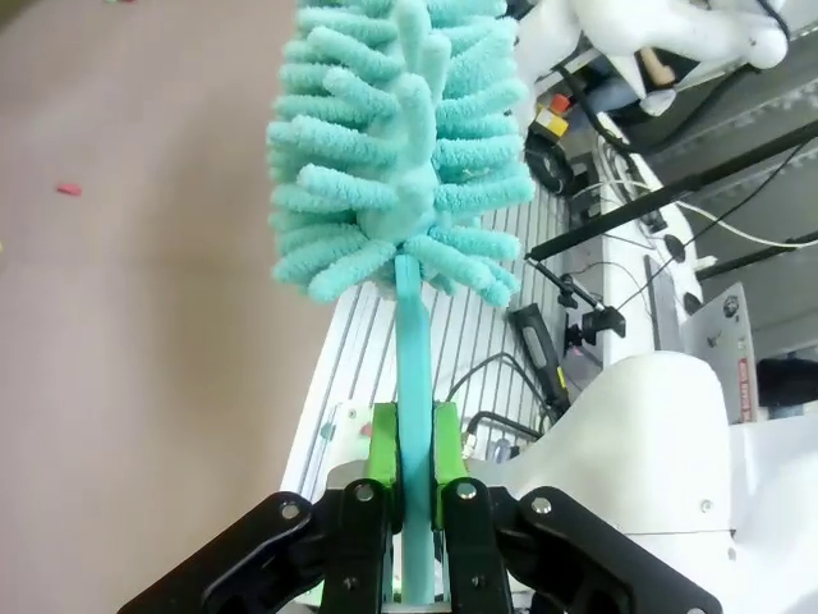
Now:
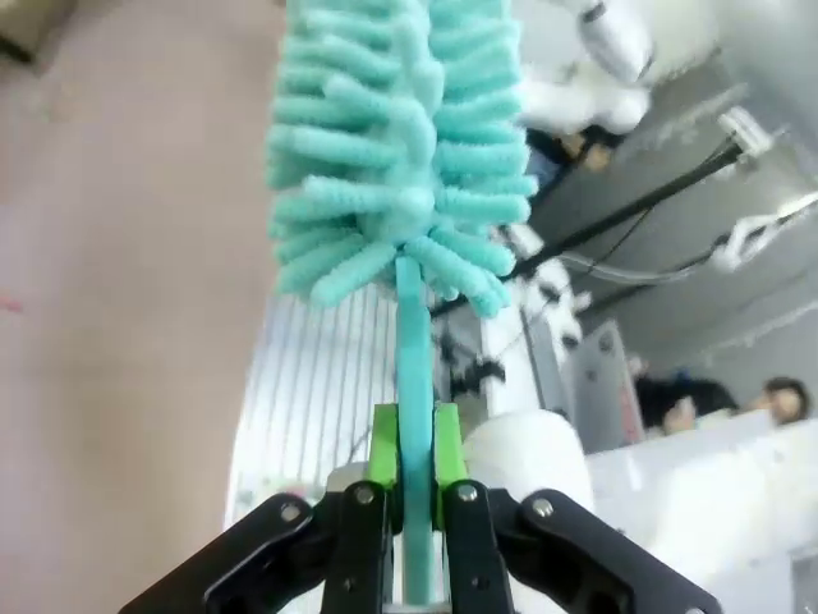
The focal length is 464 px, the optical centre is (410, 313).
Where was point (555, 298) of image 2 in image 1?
[680, 251]
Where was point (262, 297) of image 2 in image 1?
hidden
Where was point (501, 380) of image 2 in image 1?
[620, 334]
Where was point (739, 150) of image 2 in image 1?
out of view
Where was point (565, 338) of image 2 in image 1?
[687, 298]
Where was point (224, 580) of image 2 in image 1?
on the gripper
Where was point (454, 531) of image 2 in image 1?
on the gripper
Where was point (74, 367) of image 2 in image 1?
[129, 264]
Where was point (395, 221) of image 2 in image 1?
moved
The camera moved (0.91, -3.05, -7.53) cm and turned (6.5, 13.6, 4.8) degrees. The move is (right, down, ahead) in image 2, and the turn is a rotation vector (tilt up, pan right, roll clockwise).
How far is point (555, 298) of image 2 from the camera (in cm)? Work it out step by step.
Match in image 1: (680, 251)
Lens distortion: too large to triangulate
Depth by eye ≈ 138.0 cm
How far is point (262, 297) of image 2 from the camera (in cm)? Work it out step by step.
Match in image 1: hidden, so can't triangulate
Depth by eye ≈ 51.7 cm
